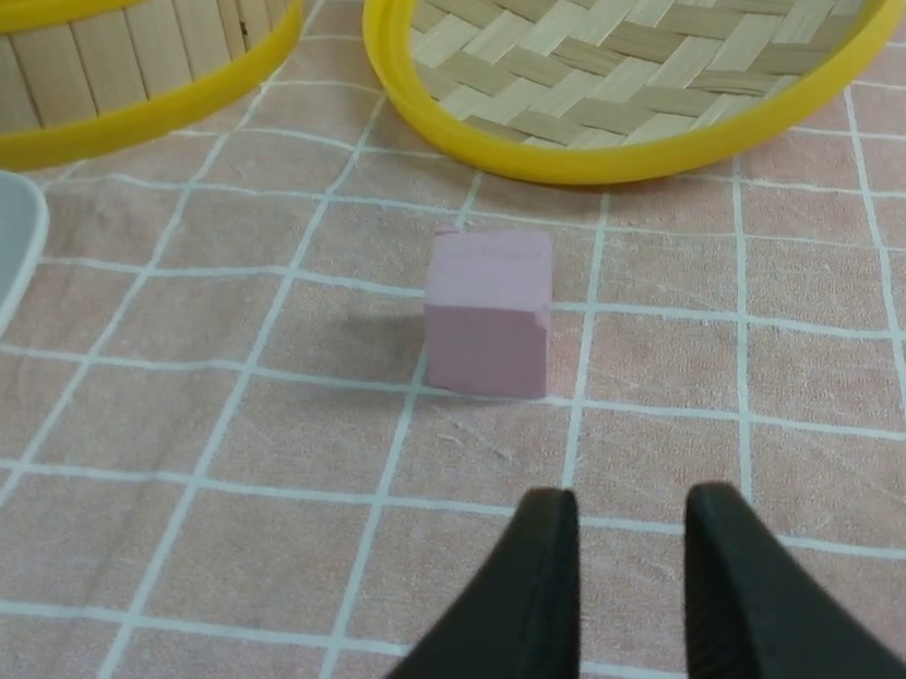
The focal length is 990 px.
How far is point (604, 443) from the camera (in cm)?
27.3
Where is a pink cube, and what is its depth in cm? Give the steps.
Position in the image: (487, 304)
Endpoints: (482, 395), (491, 232)
Apparent size = sqrt((491 - 482)^2 + (395 - 232)^2) = 163 px
Physical size ≈ 4.7 cm
Distance from the camera = focal length * physical size / apparent size = 990 * 4.7 / 163 = 28.5 cm
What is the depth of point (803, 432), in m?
0.279
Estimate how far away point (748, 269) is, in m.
0.329
